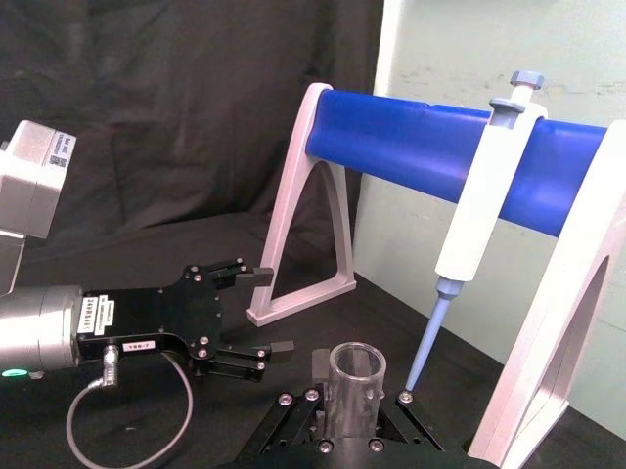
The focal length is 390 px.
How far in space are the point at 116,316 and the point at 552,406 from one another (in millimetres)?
390

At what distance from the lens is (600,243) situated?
0.716 feet

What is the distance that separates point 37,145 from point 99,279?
16.59 inches

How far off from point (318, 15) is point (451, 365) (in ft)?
2.087

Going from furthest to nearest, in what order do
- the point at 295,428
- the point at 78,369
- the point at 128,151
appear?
the point at 128,151 → the point at 78,369 → the point at 295,428

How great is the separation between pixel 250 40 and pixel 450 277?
0.576m

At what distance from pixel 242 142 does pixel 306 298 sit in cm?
36.1

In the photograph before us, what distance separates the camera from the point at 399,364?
431 mm

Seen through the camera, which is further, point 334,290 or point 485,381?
point 334,290

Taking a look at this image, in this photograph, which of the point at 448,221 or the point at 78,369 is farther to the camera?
the point at 448,221

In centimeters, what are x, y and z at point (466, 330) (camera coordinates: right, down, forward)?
(32.8, 20.4, 81.7)

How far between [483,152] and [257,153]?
1.885ft

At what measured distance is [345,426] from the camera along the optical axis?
124 millimetres

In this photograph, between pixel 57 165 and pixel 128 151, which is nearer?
pixel 57 165

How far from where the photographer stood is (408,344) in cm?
46.3

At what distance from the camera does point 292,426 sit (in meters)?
0.119

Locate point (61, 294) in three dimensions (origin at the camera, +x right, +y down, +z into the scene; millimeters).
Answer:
(-172, 41, 262)

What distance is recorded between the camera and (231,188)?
0.763 meters

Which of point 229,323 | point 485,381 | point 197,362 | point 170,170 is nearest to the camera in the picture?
point 197,362

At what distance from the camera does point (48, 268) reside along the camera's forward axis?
0.559 m

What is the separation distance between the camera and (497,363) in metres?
0.436

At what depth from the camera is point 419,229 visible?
2.786 feet

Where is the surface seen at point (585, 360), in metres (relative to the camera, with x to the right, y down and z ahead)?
(0.455, 0.208, 0.636)
